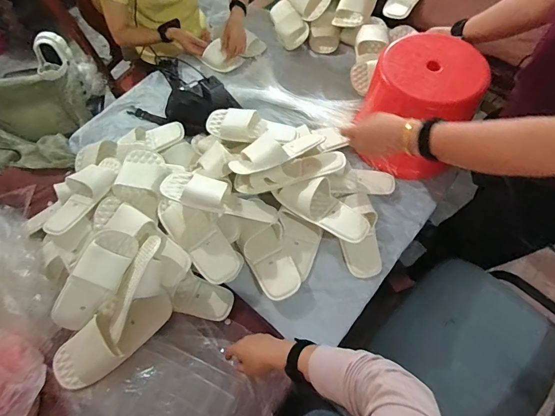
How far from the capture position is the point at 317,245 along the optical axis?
835 mm

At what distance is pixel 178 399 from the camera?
0.689m

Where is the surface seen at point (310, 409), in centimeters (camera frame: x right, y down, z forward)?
(7.1, 43.5, 74.2)

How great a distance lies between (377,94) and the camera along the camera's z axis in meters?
0.826

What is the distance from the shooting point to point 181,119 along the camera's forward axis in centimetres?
99.8

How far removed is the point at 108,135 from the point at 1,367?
635 mm

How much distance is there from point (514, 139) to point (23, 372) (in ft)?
2.931

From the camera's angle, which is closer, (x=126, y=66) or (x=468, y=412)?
(x=468, y=412)

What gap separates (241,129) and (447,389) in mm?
804

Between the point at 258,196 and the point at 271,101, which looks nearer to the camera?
the point at 258,196

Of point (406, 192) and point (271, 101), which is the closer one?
point (406, 192)

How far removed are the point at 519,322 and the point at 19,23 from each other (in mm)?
2984

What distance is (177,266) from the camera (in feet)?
2.449

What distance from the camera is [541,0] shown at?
673 mm

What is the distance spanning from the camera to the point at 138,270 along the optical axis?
27.79 inches

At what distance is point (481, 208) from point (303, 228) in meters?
0.440

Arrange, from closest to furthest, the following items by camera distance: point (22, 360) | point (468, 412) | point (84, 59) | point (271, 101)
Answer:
point (22, 360)
point (468, 412)
point (271, 101)
point (84, 59)

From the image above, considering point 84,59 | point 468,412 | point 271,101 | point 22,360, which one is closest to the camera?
point 22,360

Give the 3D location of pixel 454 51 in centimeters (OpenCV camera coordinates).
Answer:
(39.3, -34.9, 76.7)

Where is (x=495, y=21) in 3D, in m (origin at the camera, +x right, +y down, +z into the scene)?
(0.477, -0.409, 0.754)

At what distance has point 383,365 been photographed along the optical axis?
423 mm

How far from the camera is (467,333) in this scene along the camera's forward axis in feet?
2.858

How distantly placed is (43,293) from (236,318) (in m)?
0.442
